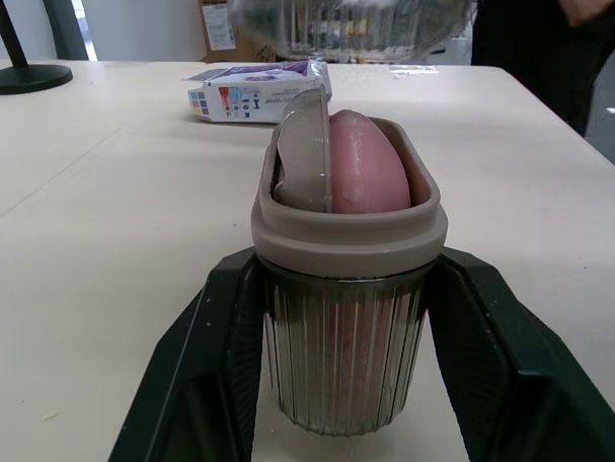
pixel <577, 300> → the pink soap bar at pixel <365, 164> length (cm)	15.1
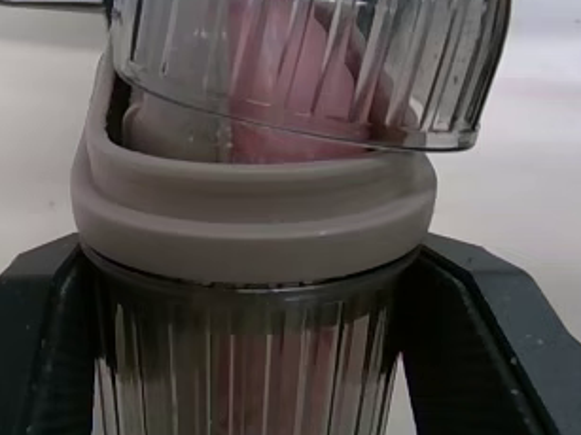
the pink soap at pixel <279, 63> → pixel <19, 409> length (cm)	4.1
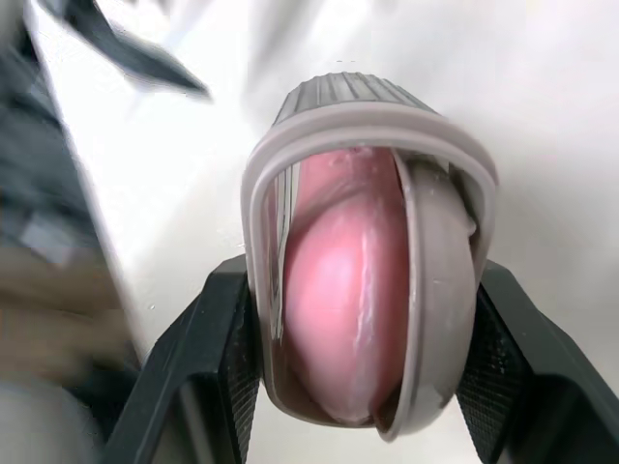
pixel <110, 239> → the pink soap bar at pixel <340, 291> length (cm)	32.3
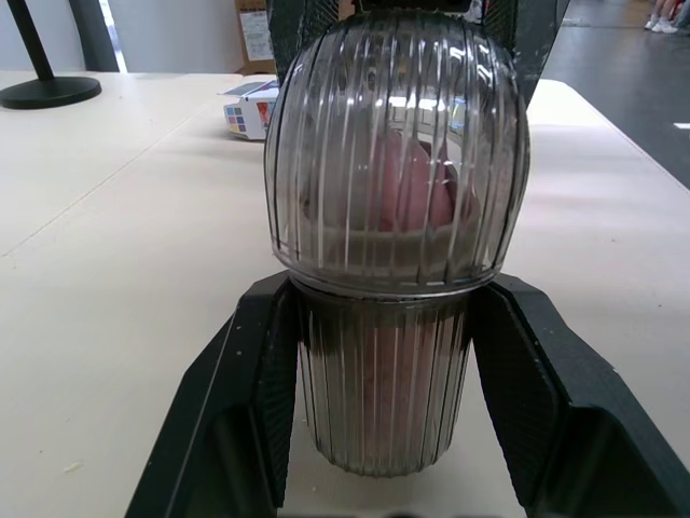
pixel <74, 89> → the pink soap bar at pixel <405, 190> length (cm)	58.4
